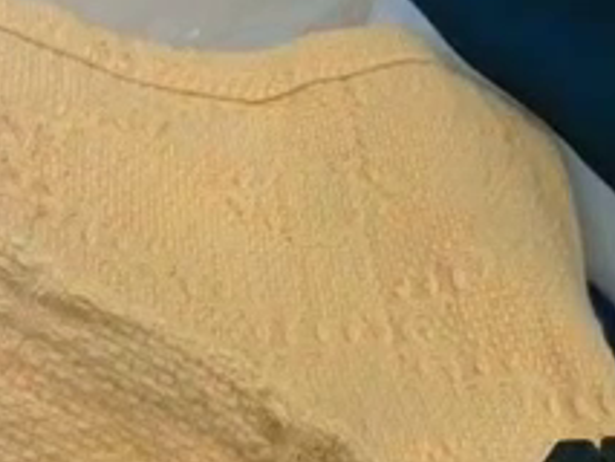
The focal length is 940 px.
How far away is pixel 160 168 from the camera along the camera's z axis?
19.9 centimetres

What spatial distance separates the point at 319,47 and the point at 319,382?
0.282ft

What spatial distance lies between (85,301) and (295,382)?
56 millimetres

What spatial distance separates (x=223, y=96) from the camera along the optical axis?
21.8 centimetres

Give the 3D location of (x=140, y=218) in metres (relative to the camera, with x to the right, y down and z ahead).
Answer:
(-0.031, -0.002, 0.191)

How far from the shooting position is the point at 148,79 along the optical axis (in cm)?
21.3

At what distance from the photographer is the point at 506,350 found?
0.185 meters

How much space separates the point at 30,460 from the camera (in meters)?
0.125

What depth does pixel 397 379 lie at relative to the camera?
17.9 centimetres

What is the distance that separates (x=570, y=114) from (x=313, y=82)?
0.059 metres

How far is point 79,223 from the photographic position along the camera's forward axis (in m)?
0.185

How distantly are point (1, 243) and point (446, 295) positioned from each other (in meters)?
0.093

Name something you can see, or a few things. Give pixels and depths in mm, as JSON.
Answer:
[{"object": "yellow towel", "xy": [131, 313], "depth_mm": 130}]

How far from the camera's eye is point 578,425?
17.6 cm

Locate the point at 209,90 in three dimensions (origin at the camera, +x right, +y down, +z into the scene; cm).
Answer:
(-2.0, -3.0, 21.7)
